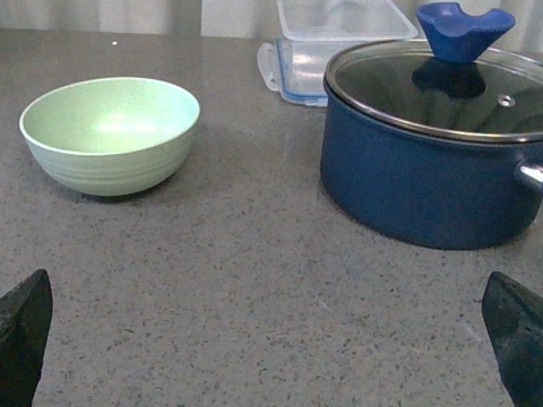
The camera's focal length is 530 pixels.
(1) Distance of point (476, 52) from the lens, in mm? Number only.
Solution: 338
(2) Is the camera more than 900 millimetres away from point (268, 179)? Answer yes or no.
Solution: No
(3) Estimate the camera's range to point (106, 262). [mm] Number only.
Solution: 323
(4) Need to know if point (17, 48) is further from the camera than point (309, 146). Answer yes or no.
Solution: Yes
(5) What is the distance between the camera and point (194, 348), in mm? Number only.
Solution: 275
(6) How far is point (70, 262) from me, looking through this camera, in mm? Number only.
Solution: 319
